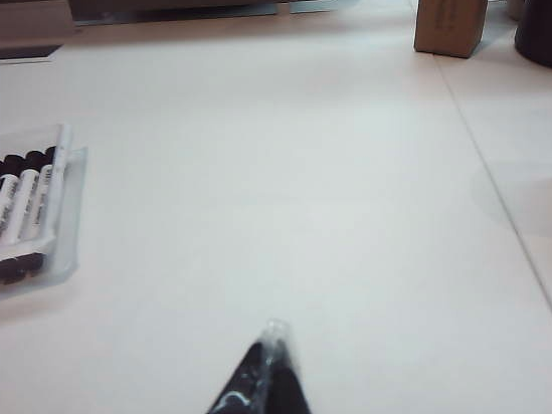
Under 60 cm from my fingertips to the marker near (x=34, y=160)? (yes/no)
Answer: yes
